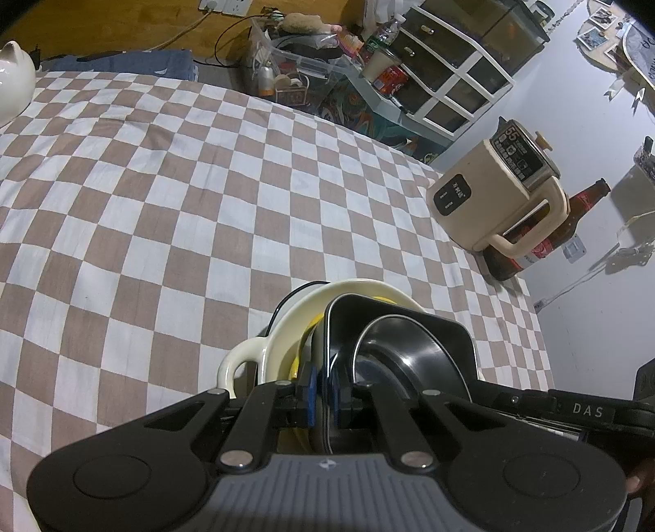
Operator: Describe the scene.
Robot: A black gripper reaches toward a cream bowl holding dark dishes on a table with a checked cloth. A cream electric kettle and a brown bottle stand near the wall on the right. Behind the table are a clear bin of clutter and a small drawer unit.
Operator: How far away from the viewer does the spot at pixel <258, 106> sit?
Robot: 38.6 centimetres.
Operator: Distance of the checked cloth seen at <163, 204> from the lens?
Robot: 25.1 centimetres.
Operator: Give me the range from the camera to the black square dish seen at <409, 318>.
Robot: 19.3 centimetres.
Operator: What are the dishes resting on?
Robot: They are on a table covered with a brown and white checked cloth.
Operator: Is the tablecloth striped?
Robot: No, it's checked.
